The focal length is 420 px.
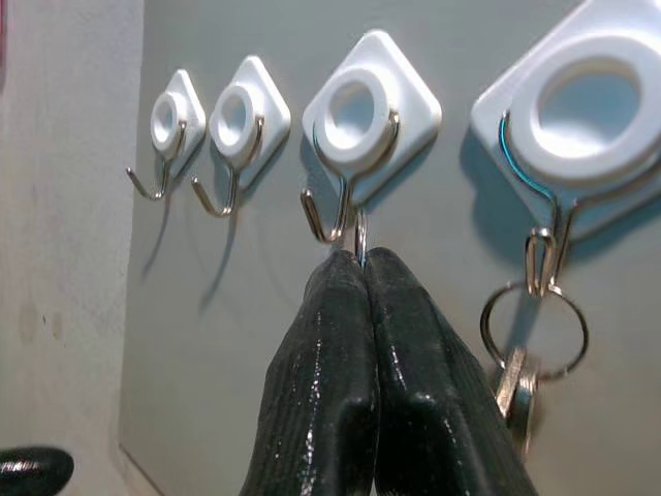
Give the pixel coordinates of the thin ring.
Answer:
(359,236)

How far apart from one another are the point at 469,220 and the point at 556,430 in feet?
0.171

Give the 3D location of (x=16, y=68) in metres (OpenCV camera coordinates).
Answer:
(-0.368, -0.205, 0.481)

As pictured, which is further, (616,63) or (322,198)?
(322,198)

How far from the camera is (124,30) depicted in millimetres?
266

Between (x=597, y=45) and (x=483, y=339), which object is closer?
(x=597, y=45)

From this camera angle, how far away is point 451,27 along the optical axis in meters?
0.108

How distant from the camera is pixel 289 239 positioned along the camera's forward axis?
0.508 ft

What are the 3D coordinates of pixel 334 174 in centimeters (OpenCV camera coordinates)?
(0.1, -2.3, 13.7)

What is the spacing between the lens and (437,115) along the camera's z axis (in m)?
0.112

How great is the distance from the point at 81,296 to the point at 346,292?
0.334m

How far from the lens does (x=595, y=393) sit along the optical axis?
0.088 meters

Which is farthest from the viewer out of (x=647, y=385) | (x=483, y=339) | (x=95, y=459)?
(x=95, y=459)

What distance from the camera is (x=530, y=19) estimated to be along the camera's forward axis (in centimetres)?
9.6

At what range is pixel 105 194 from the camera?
0.962 ft

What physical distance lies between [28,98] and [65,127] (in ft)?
0.480

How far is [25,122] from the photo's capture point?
464 millimetres
